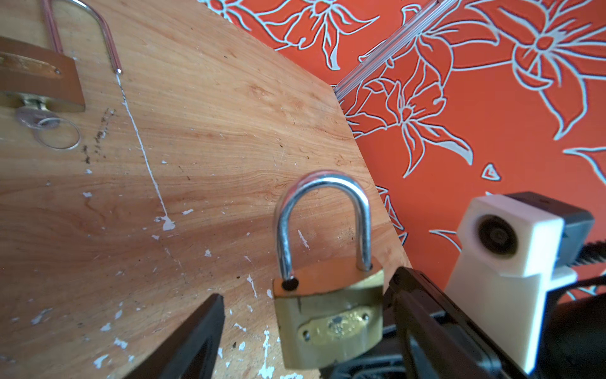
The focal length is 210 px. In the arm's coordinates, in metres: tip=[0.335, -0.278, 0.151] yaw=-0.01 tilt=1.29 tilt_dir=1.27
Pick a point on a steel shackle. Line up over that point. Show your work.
Steel shackle: at (325, 178)
Where the gripper would land: (306, 305)
Error right in the picture ≈ -0.027 m (measured in the arm's xy plane; from this camera angle, the point appears right of the landing spot)
Error up in the picture ≈ 0.030 m
Picture right, in the arm's axes = (cos(yaw), sin(yaw)) = (cos(-0.01), sin(-0.01)) = (1.000, -0.010)
Picture up, in the arm's axes = (-sin(yaw), cos(yaw)) = (0.010, 1.000)
Move = error right × picture right + error up × picture up = -0.027 × (1.000, -0.010) + 0.030 × (0.010, 1.000) = (-0.027, 0.030) m
Target = tip + move = (0.335, -0.278) + (-0.027, 0.030) = (0.308, -0.248) m
Length of the move = √((-0.027)² + 0.030²) = 0.040 m
Lined up already (within 0.02 m)? 0.040 ≥ 0.02, so no
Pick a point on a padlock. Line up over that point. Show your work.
Padlock: at (327, 300)
Where the gripper would land: (306, 305)
Error right in the picture ≈ 0.000 m
Error up in the picture ≈ -0.001 m
Picture right, in the arm's axes = (cos(yaw), sin(yaw)) = (cos(-0.01), sin(-0.01)) = (1.000, -0.010)
Picture up, in the arm's axes = (-sin(yaw), cos(yaw)) = (0.010, 1.000)
Move = error right × picture right + error up × picture up = 0.000 × (1.000, -0.010) + (-0.001) × (0.010, 1.000) = (0.000, -0.001) m
Target = tip + move = (0.335, -0.278) + (0.000, -0.001) = (0.335, -0.279) m
Length of the move = √(0.000² + (-0.001)²) = 0.001 m
Lined up already (within 0.02 m)? 0.001 < 0.02, so yes
